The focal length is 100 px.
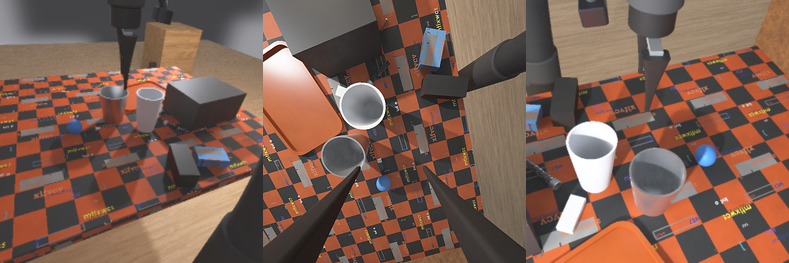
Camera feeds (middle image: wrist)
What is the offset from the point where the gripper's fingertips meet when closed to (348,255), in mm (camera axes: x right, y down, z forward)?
(-152, 376, 221)

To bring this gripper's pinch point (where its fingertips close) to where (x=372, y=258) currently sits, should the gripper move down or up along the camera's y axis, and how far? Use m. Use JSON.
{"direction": "down", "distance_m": 0.388}

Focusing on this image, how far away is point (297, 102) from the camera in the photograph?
0.873ft

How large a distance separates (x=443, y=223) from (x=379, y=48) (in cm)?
53.4

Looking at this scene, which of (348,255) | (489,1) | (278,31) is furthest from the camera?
(489,1)

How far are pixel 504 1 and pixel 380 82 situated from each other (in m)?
1.728

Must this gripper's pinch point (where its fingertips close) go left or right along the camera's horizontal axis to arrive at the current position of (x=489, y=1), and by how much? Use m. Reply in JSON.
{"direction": "right", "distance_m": 0.914}

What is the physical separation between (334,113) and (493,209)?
2.102m

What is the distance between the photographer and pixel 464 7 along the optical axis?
0.988m

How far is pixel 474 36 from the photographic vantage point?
102.8 cm

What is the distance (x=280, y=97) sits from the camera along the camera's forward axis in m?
0.263

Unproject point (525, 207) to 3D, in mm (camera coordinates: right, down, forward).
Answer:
(1722, 1005, 1354)

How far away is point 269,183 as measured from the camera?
30.1cm

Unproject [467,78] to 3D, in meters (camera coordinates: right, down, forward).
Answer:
(0.163, -0.118, 0.230)

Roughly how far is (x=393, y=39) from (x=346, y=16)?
0.405 ft

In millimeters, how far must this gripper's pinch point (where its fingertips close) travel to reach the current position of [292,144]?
317

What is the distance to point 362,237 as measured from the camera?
0.338 m

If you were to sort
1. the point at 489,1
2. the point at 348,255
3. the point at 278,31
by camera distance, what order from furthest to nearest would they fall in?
the point at 489,1 → the point at 348,255 → the point at 278,31

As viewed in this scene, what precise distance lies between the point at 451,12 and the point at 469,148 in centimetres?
141.9

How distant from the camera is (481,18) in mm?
1006

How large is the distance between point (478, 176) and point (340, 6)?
1.749 metres

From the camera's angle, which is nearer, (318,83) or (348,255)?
(318,83)

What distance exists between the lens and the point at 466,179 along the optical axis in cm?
31.4

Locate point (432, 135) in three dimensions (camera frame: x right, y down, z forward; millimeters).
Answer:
(107, 13, 291)

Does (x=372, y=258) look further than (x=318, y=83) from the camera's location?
Yes

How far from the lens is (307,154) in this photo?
29.1 centimetres
